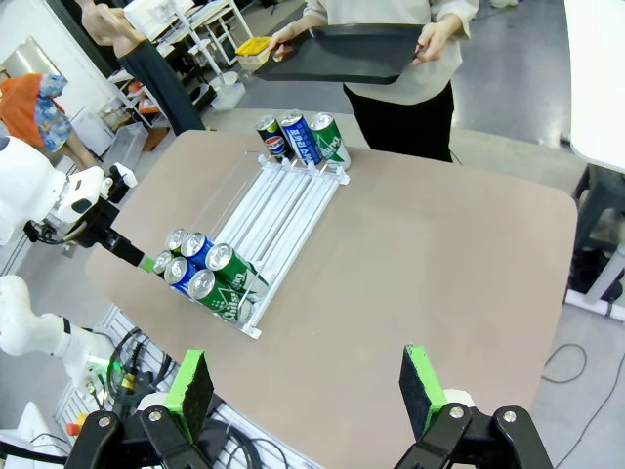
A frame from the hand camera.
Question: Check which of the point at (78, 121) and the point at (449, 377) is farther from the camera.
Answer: The point at (78, 121).

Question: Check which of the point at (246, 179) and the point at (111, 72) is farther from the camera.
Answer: The point at (111, 72).

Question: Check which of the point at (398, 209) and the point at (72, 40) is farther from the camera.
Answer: The point at (72, 40).

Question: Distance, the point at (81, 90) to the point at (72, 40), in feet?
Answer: 2.1 feet.

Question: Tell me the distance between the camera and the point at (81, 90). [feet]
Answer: 10.5 feet.

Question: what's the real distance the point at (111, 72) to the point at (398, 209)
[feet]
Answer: 13.9 feet.

